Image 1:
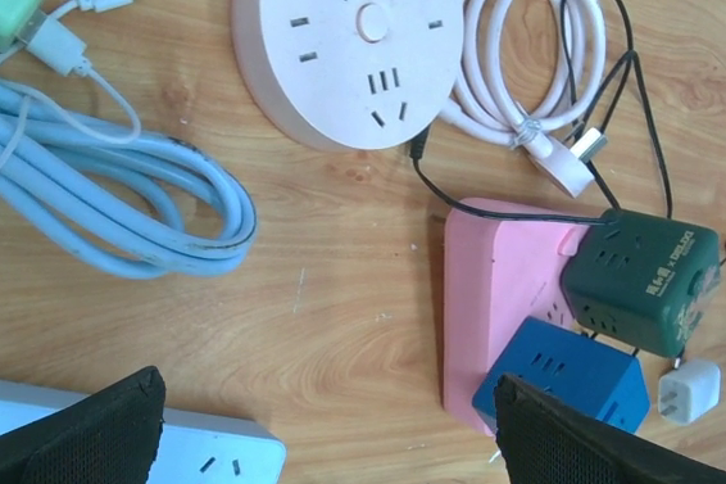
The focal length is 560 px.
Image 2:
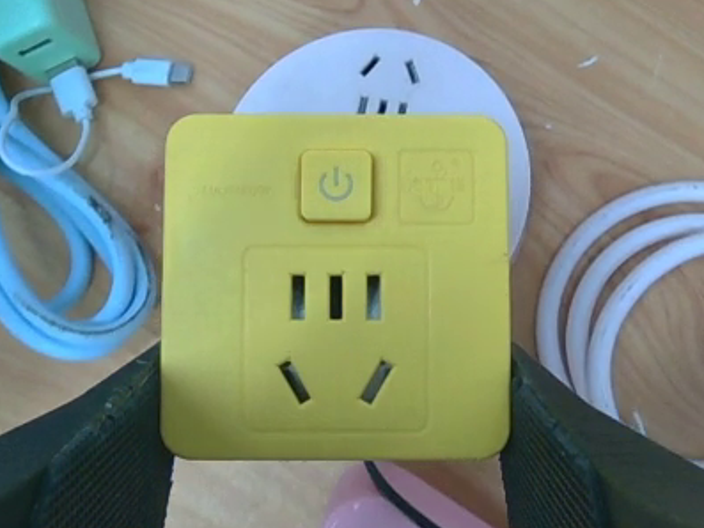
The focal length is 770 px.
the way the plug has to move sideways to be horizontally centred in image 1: left.
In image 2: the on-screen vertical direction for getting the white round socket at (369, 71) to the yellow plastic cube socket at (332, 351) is down
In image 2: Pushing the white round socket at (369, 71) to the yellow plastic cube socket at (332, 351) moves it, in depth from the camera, closer
